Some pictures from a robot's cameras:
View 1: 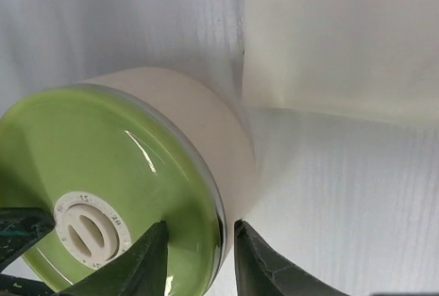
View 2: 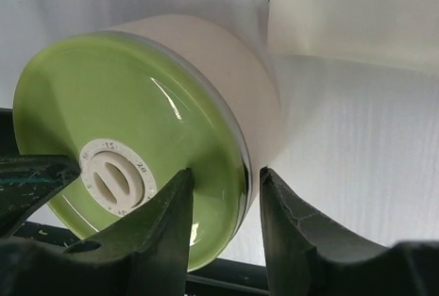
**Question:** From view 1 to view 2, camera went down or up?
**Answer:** Down

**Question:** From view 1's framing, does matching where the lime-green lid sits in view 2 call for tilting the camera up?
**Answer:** No

